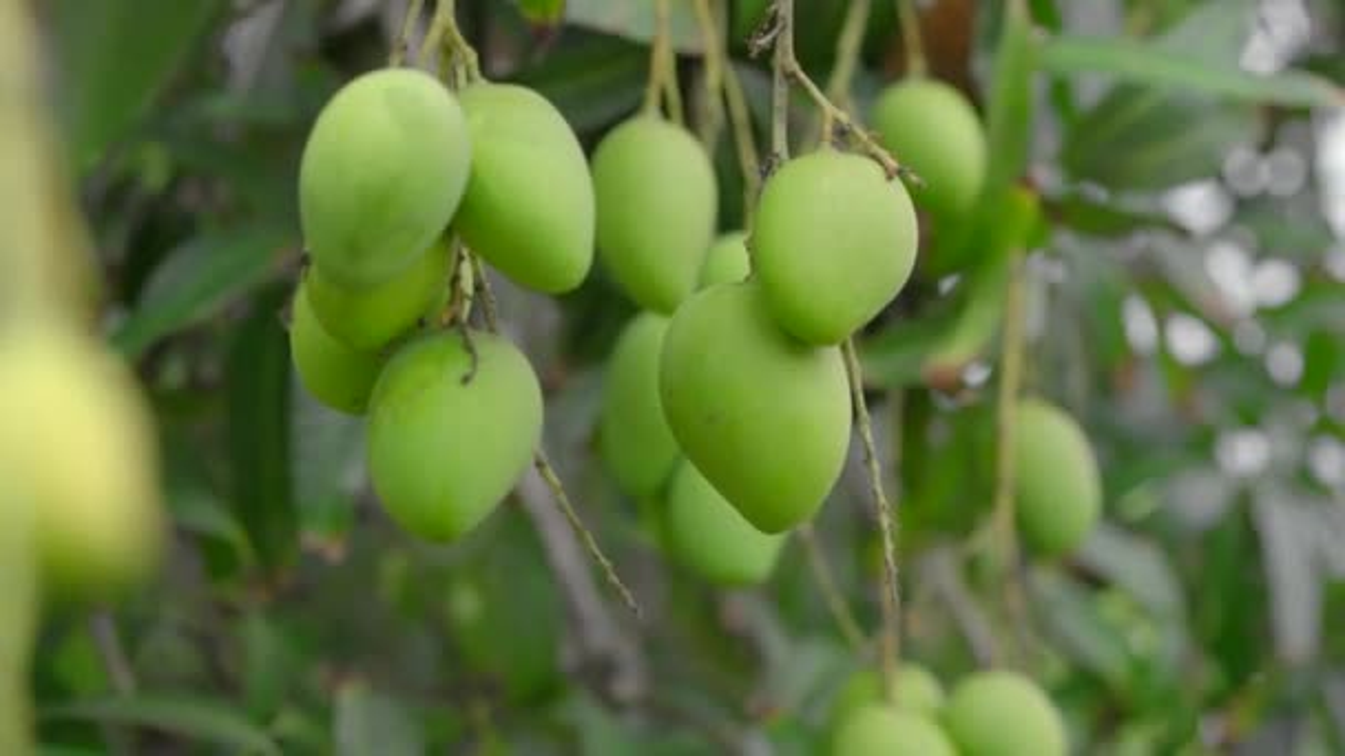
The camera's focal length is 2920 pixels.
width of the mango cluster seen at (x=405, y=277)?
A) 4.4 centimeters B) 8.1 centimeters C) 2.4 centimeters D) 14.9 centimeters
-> B) 8.1 centimeters
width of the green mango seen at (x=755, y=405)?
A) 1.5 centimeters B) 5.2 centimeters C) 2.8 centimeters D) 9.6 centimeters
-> B) 5.2 centimeters
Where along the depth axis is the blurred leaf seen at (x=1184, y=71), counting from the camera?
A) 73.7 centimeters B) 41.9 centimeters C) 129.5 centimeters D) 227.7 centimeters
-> C) 129.5 centimeters
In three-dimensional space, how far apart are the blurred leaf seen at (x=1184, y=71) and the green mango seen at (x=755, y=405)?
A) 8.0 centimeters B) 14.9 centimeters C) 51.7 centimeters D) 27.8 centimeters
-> C) 51.7 centimeters
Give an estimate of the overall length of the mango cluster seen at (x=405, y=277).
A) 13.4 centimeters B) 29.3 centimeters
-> A) 13.4 centimeters
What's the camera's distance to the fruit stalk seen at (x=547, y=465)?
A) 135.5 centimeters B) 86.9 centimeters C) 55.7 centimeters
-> B) 86.9 centimeters
